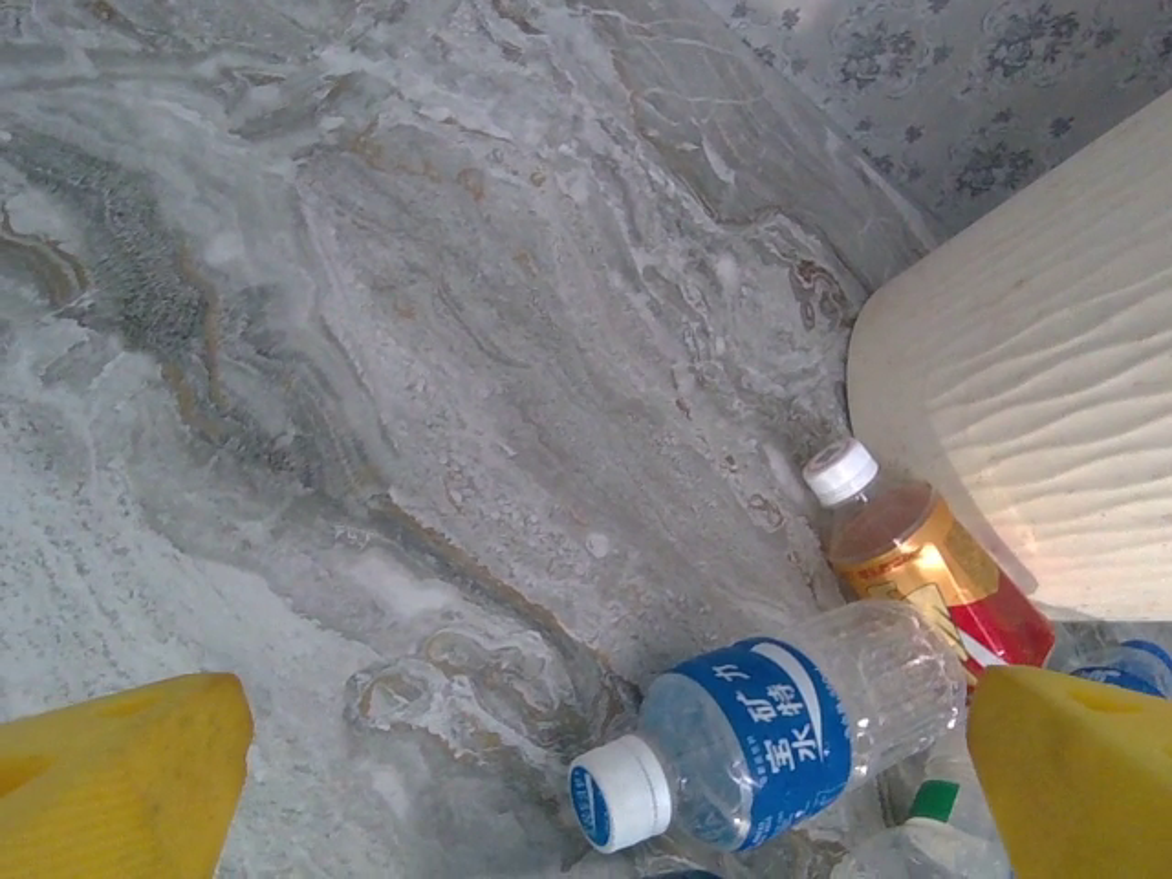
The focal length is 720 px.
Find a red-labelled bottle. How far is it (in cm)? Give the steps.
Position in the image: (898, 544)
Endpoints: (885, 598), (963, 530)
Size in the image = sqrt((963 - 885)^2 + (598 - 530)^2) = 103 px
True size: about 4.6 cm
Depth = focal length * true size / size in the image = 720 * 4.6 / 103 = 32.2 cm
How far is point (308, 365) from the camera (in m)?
0.257
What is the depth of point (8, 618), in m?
0.196
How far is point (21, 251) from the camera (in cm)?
22.3
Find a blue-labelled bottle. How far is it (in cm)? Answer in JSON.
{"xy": [759, 727], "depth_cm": 22.9}
